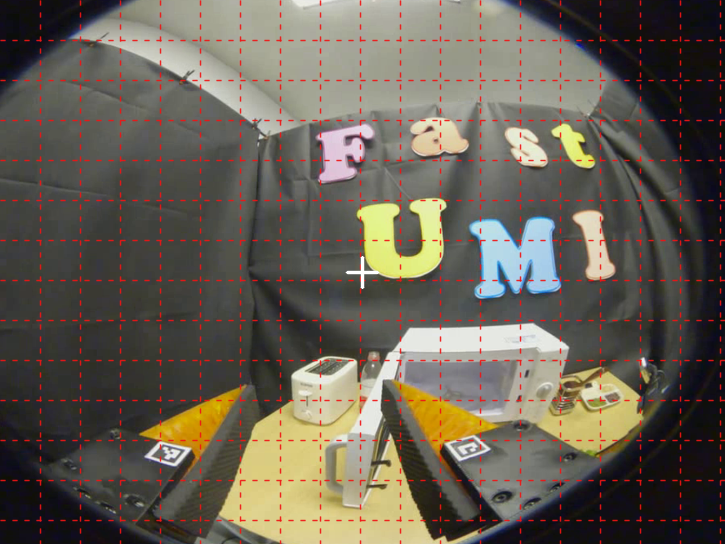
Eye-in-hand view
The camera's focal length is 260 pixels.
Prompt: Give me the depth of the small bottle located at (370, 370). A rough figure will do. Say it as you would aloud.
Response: twenty-seven inches

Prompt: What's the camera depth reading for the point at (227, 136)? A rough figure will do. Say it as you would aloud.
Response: thirty-seven inches

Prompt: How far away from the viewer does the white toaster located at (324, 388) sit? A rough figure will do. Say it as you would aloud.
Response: twenty-three inches

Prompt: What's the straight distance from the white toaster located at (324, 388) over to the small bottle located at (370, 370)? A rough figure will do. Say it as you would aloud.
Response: six inches

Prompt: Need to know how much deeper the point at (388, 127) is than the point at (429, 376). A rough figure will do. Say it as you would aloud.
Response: eighteen inches

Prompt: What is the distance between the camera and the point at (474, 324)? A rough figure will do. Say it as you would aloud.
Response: thirty-five inches

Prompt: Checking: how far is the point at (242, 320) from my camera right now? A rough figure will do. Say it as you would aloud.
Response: thirty-eight inches

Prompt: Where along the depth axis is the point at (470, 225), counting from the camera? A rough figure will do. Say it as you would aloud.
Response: thirty-six inches

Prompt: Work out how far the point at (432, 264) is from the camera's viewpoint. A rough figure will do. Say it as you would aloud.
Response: thirty-six inches

